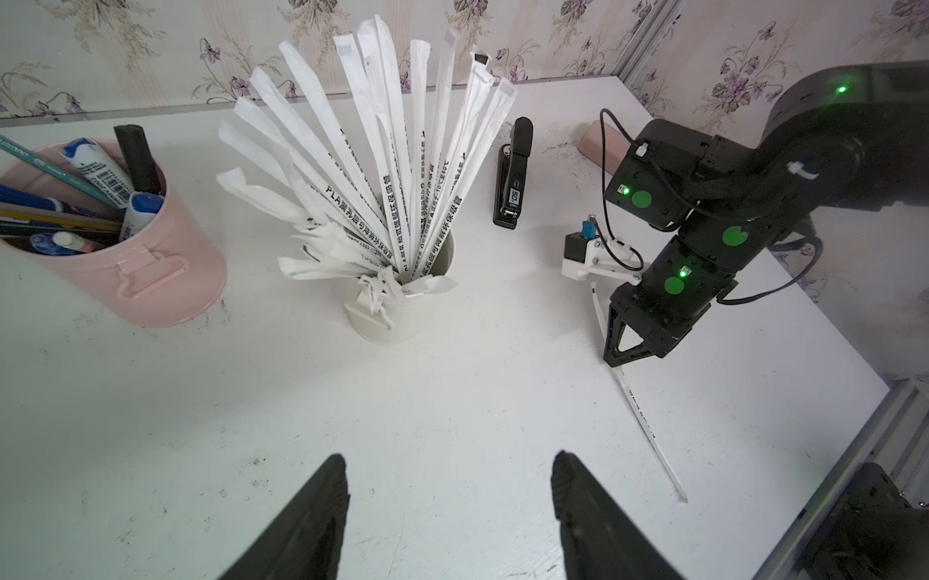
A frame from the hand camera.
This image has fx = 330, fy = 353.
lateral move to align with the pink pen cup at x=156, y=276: left: 0.224 metres
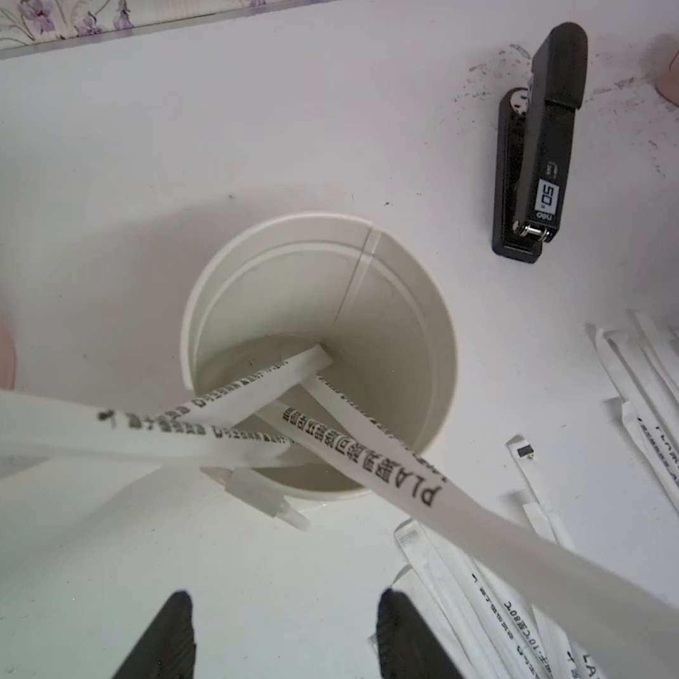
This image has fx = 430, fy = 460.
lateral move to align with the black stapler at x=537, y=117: right: 0.162 metres
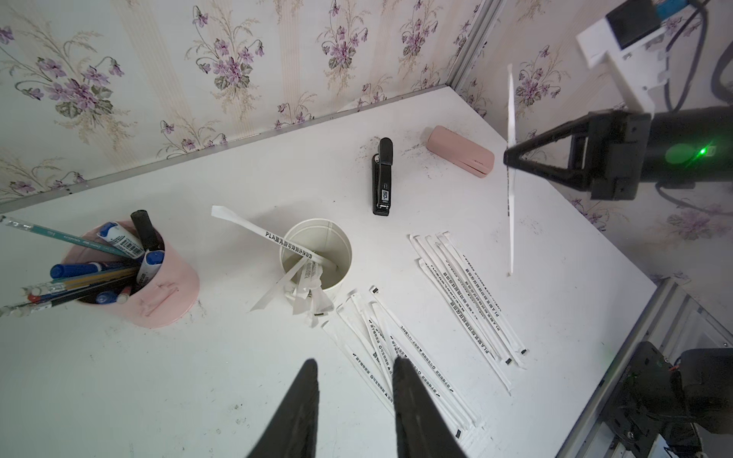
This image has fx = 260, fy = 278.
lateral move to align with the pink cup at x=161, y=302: left: 0.234 metres
